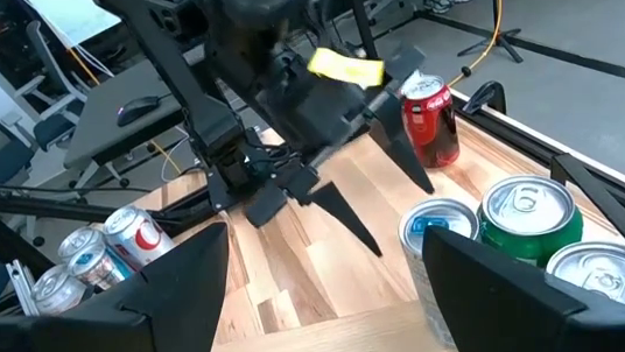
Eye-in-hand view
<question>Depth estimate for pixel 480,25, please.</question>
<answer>107.8 inches</answer>
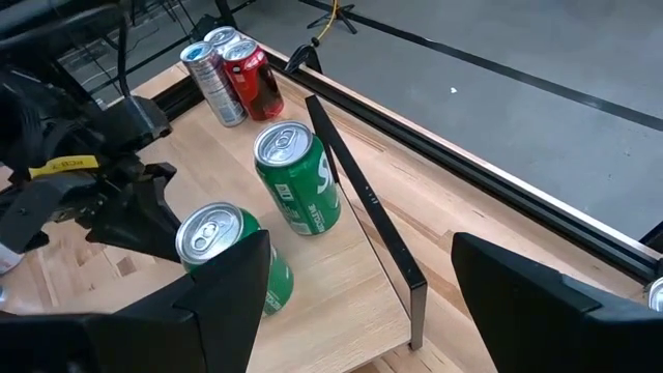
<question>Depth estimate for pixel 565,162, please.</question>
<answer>55.9 inches</answer>
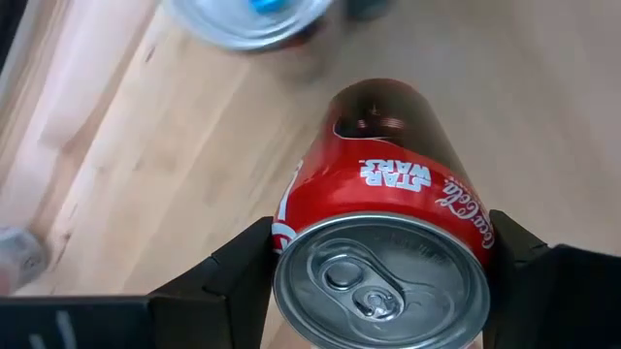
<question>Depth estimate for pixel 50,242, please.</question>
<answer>12.1 inches</answer>
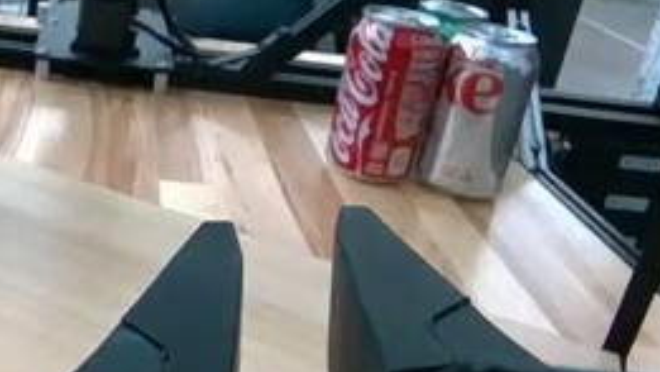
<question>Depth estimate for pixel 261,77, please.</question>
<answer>30.5 inches</answer>
